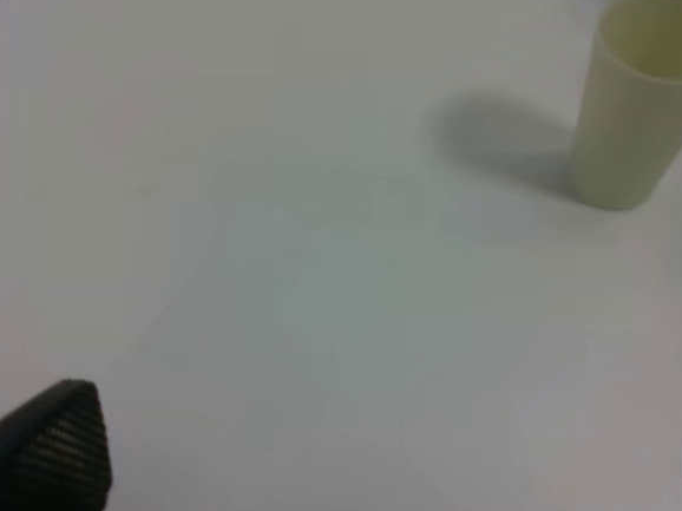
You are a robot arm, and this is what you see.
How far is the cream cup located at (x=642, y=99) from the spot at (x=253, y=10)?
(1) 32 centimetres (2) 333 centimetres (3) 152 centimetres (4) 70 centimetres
1
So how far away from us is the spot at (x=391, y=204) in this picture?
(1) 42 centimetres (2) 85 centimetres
1
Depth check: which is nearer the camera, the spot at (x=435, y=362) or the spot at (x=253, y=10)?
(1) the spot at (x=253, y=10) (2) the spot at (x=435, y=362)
2
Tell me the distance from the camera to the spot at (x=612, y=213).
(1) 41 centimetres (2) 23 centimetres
1
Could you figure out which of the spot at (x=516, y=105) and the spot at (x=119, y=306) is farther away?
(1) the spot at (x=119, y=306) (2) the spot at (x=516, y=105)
2
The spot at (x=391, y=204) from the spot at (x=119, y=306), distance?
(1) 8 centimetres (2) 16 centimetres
2
